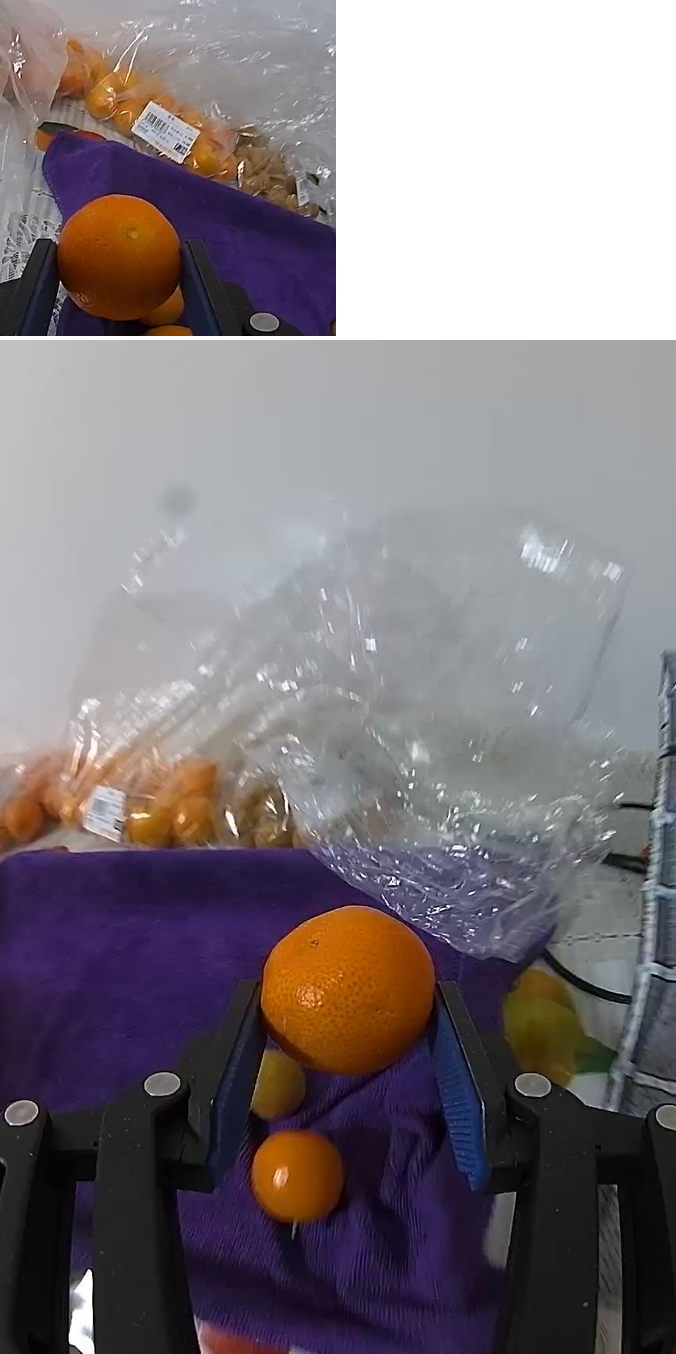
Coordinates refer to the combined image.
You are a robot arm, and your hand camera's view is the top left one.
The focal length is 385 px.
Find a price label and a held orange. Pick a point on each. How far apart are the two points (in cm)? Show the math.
Price label: at (166, 131), depth ≈ 36.5 cm
Held orange: at (119, 256), depth ≈ 10.7 cm
Gap across the image ≈ 6.7 cm
Depth gap = 36.5 - 10.7 = 25.8 cm
Distance = sqrt(gap across the image^2 + depth gap^2) = sqrt(6.7^2 + 25.8^2) = 26.7 cm
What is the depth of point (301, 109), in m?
0.40
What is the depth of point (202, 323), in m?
0.09
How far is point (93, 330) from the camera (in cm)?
18.0
